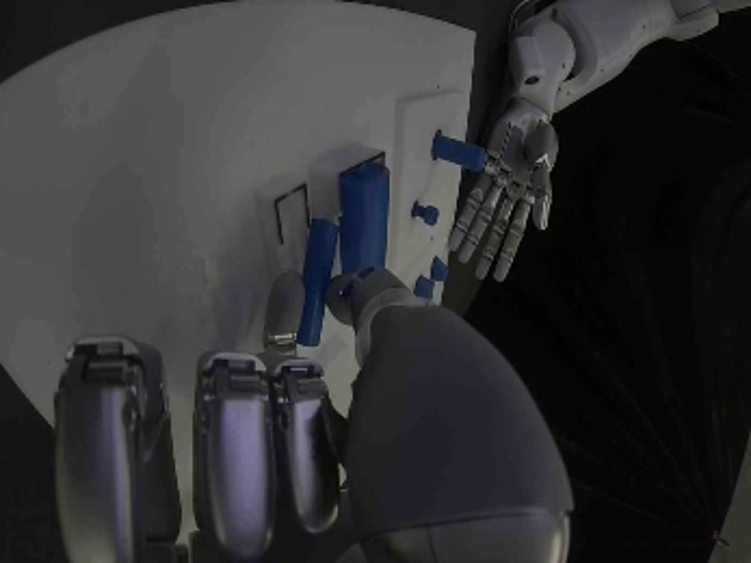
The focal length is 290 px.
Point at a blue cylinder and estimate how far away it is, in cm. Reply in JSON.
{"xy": [364, 189], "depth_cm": 13.0}
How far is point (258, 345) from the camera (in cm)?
15.2
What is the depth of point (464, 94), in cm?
23.3
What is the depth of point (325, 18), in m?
0.106
